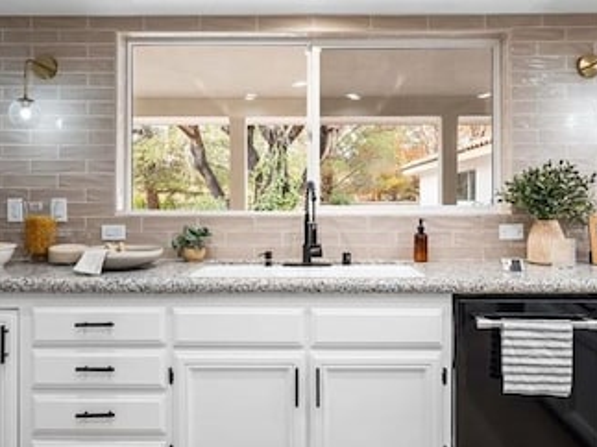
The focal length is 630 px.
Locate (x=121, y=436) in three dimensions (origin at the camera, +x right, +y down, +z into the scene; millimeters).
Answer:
(-679, 817, 2438)

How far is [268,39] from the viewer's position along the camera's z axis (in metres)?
3.22

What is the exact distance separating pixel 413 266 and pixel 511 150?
783mm

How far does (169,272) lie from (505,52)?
1.97m

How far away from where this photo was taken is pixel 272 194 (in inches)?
129

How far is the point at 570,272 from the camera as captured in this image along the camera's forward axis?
8.66 ft

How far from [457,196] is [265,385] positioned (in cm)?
147

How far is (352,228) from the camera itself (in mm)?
3148

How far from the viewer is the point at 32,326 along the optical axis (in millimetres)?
2438

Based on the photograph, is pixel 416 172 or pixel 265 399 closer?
pixel 265 399

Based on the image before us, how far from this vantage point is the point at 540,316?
7.74 ft

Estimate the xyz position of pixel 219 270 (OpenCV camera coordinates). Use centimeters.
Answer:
(-35, 21, 280)

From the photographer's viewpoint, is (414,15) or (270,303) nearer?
(270,303)

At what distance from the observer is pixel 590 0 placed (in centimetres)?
285

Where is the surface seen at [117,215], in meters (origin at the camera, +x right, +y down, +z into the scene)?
(-0.90, -0.04, 3.15)

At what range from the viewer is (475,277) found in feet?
7.99

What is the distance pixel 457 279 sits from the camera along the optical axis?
240cm

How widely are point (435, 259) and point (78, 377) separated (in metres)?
1.72

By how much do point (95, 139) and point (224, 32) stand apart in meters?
0.84

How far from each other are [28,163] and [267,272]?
4.50 feet

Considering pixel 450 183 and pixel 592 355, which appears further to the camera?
pixel 450 183
